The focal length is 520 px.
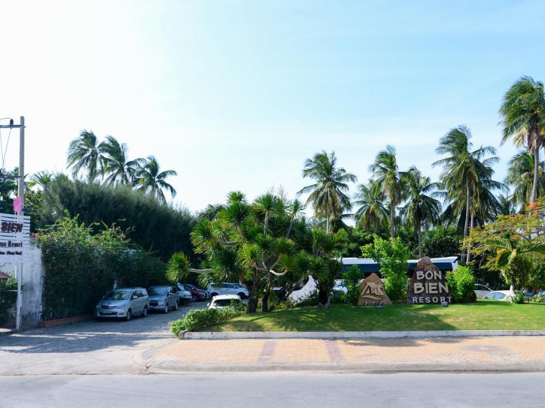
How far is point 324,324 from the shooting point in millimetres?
17038

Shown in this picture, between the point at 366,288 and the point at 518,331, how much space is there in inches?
232

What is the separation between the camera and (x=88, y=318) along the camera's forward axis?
81.0 feet

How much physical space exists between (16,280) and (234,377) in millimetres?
14234

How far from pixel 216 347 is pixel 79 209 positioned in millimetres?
25940

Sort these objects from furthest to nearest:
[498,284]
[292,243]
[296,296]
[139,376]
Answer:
[498,284]
[296,296]
[292,243]
[139,376]

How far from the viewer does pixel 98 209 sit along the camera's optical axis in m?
37.9

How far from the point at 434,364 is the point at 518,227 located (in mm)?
11961

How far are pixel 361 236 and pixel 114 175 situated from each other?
84.7 ft

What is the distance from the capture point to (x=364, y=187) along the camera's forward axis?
58344mm

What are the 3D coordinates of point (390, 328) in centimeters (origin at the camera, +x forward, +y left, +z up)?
(1660, -377, -398)

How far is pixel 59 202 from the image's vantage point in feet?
123

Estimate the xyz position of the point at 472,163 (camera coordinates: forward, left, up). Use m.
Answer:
(42.62, -16.53, 3.37)

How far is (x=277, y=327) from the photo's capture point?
55.3 ft

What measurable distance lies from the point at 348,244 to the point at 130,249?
1402 cm

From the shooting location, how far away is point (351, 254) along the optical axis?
54028 mm

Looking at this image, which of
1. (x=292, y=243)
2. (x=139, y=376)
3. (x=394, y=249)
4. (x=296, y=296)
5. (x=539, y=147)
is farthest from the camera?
(x=539, y=147)

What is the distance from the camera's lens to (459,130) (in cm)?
4549

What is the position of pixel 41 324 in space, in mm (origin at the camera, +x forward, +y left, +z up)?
(21508, 9463, -4951)

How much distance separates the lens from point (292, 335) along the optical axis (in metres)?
16.3

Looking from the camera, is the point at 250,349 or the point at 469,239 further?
the point at 469,239

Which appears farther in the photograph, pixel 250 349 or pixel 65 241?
pixel 65 241

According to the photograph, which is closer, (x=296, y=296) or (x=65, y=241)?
(x=65, y=241)
